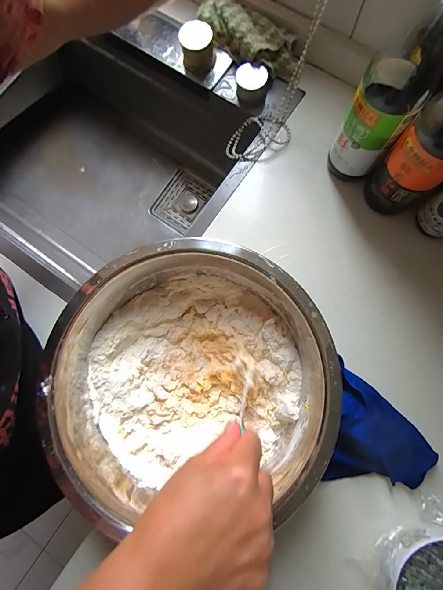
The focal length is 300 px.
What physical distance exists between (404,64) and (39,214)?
27.65 inches

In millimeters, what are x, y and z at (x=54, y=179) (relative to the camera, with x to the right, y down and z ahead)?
(-378, -264, 687)

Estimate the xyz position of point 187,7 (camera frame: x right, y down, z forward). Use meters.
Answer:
(-0.057, -0.480, 0.491)

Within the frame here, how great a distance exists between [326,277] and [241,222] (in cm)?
14.0

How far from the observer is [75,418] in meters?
0.345

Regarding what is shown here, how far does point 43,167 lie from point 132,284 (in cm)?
54.8

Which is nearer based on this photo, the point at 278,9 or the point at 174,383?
the point at 174,383

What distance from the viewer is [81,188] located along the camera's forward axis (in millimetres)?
682

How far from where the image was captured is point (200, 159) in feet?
2.166

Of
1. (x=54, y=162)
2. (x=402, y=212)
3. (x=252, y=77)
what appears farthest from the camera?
(x=54, y=162)

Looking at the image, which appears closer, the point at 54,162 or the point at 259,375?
the point at 259,375

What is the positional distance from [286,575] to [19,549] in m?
1.280

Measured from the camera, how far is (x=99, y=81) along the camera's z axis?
0.653 metres

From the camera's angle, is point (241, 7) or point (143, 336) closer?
point (143, 336)

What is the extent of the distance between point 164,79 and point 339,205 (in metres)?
0.364

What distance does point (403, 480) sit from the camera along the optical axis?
345 mm

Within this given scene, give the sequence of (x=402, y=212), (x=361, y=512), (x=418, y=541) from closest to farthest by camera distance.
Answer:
1. (x=418, y=541)
2. (x=361, y=512)
3. (x=402, y=212)

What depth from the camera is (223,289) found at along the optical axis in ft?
1.180

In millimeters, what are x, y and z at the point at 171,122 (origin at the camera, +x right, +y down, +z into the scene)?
(-108, -374, 644)

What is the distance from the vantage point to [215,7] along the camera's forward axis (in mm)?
425

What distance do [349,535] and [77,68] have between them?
0.947 m

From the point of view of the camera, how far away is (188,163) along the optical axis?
2.180 feet

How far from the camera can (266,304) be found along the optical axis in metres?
0.353
